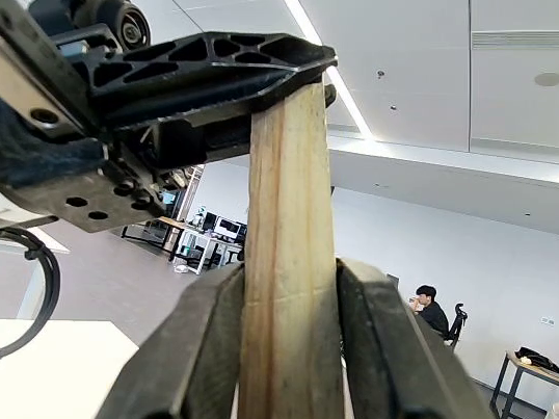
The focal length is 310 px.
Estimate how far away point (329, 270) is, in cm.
8.9
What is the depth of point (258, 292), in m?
0.09
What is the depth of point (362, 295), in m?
0.07
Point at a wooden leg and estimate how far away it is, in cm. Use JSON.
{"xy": [290, 384], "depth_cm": 7.9}
